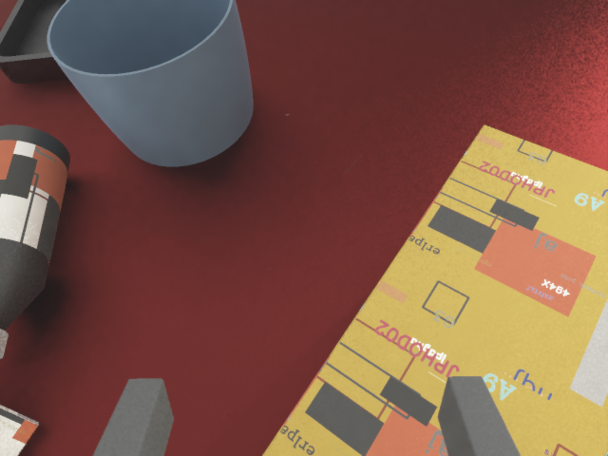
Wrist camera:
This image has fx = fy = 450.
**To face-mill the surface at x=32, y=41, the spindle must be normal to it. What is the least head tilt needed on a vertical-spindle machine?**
0 degrees.

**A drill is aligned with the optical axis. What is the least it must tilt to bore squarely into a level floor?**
32 degrees.

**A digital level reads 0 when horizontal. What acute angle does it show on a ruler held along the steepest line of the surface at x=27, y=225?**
62 degrees.

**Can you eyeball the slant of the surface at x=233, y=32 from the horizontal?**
89 degrees.

